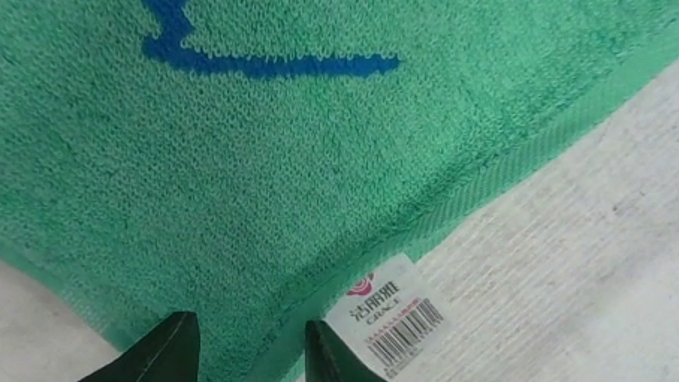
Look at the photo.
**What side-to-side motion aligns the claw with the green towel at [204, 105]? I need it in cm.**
Left: 1.0 cm

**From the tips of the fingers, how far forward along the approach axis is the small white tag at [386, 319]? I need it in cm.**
About 1.4 cm

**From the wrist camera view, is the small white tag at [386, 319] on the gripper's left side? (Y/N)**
N

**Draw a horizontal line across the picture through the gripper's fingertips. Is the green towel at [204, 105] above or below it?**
Above

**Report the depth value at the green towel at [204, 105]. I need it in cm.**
About 12.9 cm

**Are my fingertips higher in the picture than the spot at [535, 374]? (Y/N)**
Y

